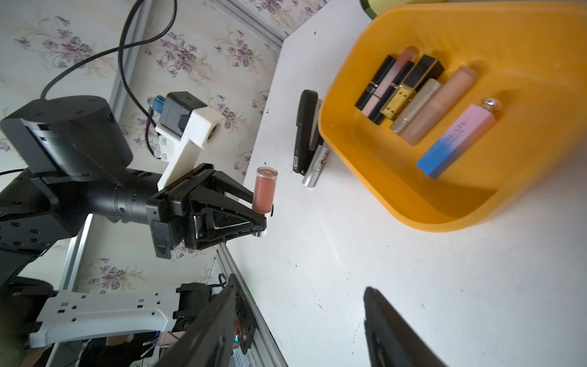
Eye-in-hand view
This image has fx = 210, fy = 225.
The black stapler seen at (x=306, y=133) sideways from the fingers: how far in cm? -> 1.7 to the right
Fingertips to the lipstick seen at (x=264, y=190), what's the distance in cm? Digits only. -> 13.1
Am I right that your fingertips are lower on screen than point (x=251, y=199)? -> yep
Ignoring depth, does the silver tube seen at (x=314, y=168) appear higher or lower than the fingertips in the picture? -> higher
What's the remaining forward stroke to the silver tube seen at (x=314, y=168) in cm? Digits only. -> 28.7
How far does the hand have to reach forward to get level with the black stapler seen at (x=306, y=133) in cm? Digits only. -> 32.4
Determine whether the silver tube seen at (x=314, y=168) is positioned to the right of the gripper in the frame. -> yep
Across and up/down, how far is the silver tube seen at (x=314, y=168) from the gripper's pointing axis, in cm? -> 3.2 to the right and 6.0 down
